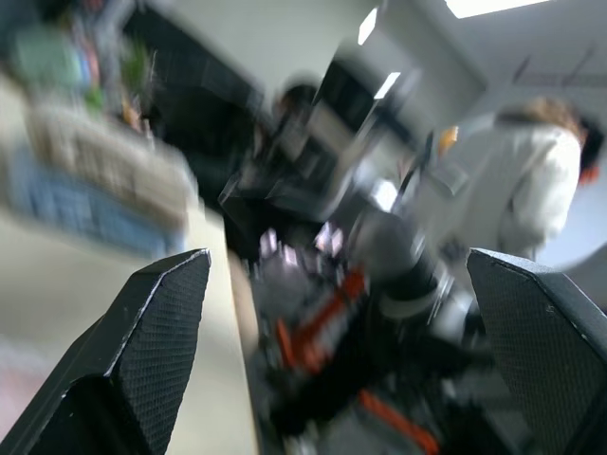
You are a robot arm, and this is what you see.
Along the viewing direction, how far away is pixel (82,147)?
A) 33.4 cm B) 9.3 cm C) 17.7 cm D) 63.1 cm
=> A) 33.4 cm
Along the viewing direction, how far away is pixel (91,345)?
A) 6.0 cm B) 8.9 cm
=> A) 6.0 cm
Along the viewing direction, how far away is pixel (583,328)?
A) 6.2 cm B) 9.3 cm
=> A) 6.2 cm
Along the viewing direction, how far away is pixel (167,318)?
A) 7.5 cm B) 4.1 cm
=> A) 7.5 cm
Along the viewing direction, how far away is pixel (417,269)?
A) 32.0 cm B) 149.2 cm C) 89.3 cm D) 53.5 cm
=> A) 32.0 cm
